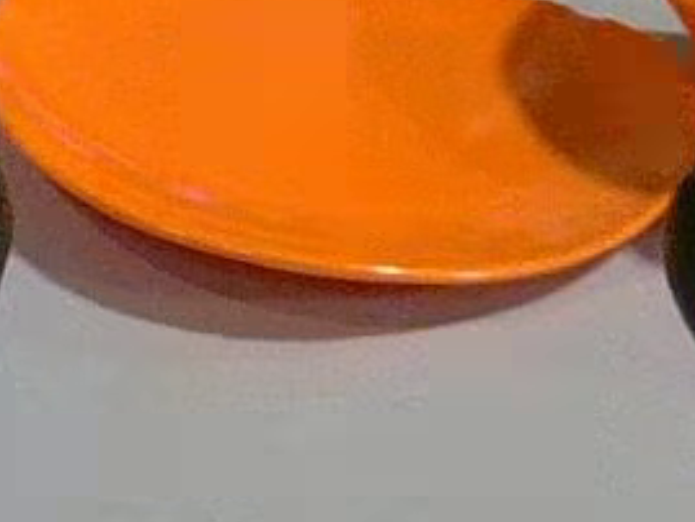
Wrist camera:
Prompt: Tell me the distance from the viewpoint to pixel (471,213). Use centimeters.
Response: Close to 28 centimeters.

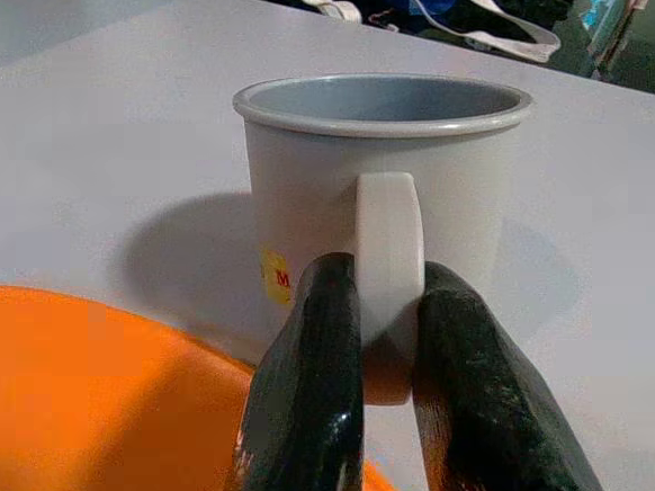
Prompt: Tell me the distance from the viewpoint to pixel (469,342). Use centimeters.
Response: Close to 7 centimeters.

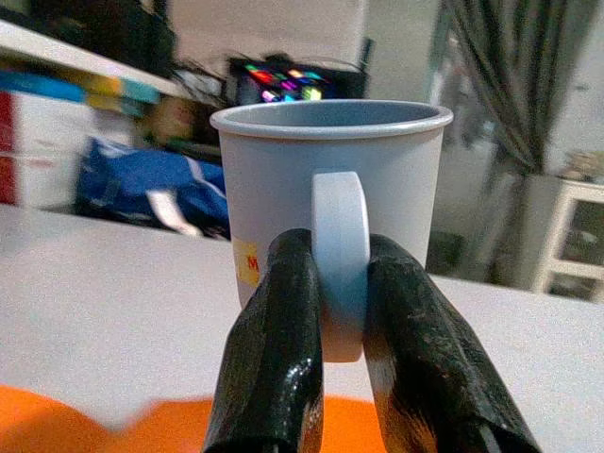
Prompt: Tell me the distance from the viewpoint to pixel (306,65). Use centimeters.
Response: Close to 107 centimeters.

